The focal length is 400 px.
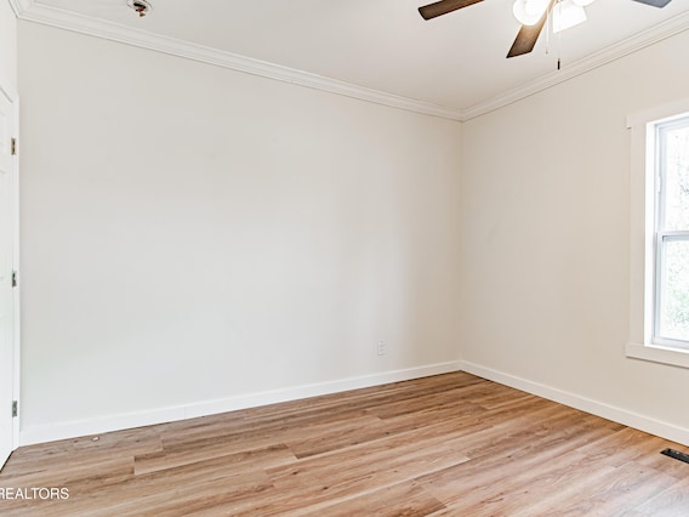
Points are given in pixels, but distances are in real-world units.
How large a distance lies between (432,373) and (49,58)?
156 inches

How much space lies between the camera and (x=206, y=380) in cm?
303

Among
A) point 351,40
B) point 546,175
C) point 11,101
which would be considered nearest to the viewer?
point 11,101

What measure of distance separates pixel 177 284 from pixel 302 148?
148 centimetres

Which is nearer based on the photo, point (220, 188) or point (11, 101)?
point (11, 101)

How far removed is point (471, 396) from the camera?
3.46 m

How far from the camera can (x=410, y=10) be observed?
2487 mm

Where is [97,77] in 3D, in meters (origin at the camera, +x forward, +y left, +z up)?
(2.70, 1.64, 1.20)

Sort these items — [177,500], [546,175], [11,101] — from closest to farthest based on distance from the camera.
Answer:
[177,500] < [11,101] < [546,175]

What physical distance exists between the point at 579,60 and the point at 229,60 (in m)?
2.67

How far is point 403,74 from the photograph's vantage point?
3.38m

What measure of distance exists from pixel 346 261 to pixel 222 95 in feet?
5.48

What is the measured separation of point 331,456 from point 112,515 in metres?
1.12

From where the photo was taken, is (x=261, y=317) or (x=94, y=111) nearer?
(x=94, y=111)

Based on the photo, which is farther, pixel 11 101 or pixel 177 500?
pixel 11 101

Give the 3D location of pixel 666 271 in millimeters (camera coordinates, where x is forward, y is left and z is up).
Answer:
(2740, -2207, -87)

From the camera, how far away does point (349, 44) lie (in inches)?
114

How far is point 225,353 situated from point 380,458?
1.41m

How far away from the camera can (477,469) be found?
2260 mm

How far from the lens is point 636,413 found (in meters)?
2.78

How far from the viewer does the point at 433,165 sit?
13.5 ft

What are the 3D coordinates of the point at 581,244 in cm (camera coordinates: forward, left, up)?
(316, -187, 11)

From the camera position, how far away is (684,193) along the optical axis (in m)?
2.67
